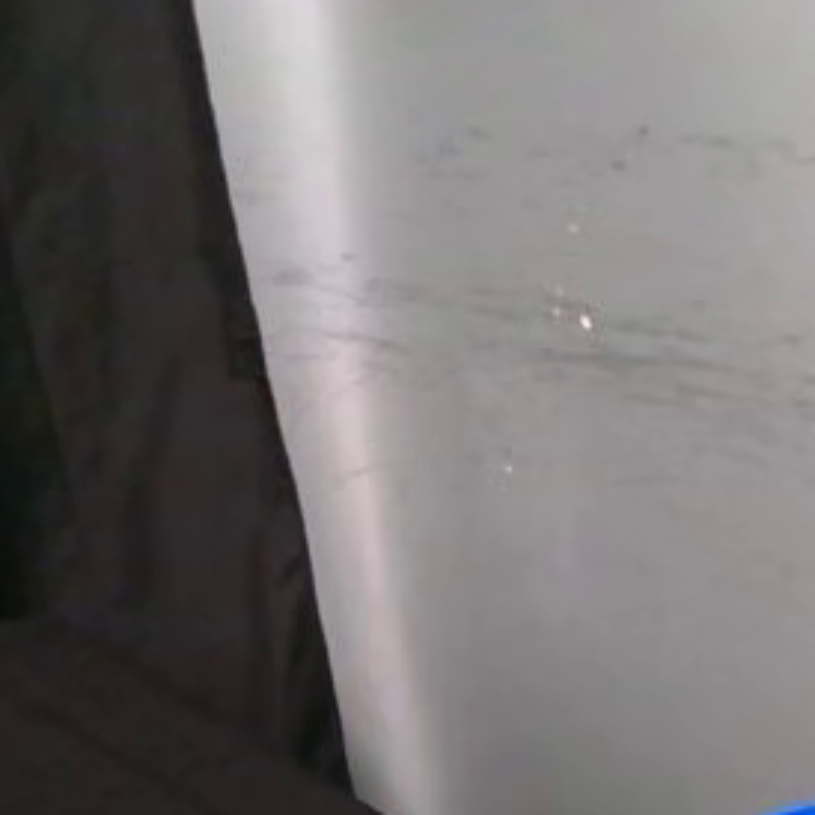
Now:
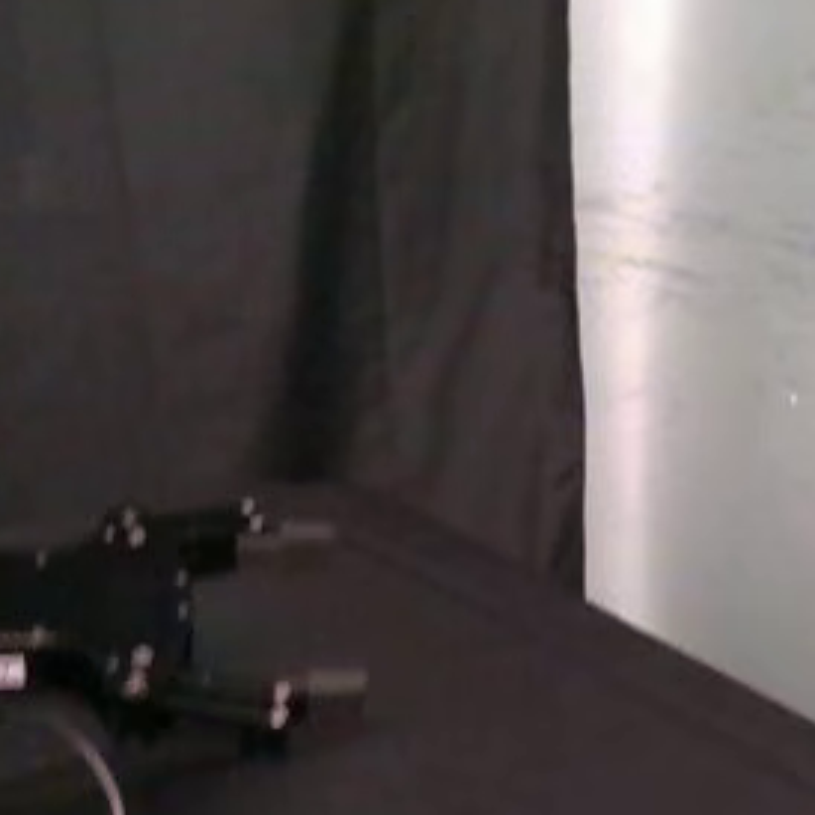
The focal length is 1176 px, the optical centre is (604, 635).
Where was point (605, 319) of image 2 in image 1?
[319, 397]
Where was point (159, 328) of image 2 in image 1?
out of view
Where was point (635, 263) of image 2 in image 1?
[339, 336]
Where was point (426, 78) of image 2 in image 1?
[58, 171]
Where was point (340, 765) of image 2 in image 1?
out of view
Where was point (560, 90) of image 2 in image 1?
[215, 168]
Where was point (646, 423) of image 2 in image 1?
[377, 502]
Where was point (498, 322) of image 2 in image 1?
[187, 420]
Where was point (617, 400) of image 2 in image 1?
[344, 480]
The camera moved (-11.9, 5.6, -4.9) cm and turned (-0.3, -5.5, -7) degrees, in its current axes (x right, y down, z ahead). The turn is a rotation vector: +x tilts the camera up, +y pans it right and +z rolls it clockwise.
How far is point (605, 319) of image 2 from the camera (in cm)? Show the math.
Match in image 1: (319, 397)
Lens distortion: small
With the camera's turn undone = (319, 397) rotated by (0.3, 5.5, 7) degrees = (466, 369)
Disparity in x = 466 - 605 = -139 px
Pixels from centre = 466 - 604 = -138 px
Depth = (focal length * move right - pixels from centre * move ahead) / disparity = (1176 * (-11.9) - (-138) * (-4.9)) / (-139) = (-13994.4 - 676.2) / (-139) = -14670.6 / (-139) = 105.5 cm
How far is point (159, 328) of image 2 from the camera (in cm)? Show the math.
Match in image 1: out of view, so can't triangulate
Depth ~ 80.3 cm
